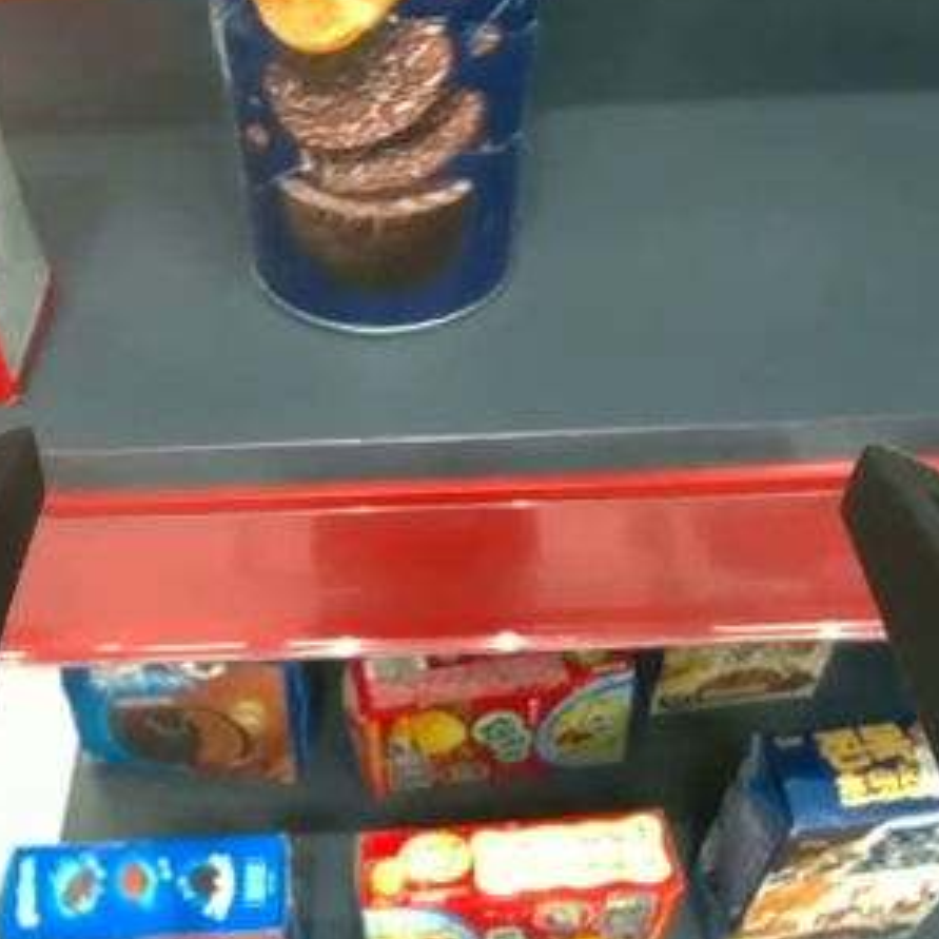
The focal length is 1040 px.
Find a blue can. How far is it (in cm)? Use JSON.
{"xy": [377, 42], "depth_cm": 19.8}
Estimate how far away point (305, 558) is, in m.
0.228
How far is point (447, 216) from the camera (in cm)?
22.9
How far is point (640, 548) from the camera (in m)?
0.225
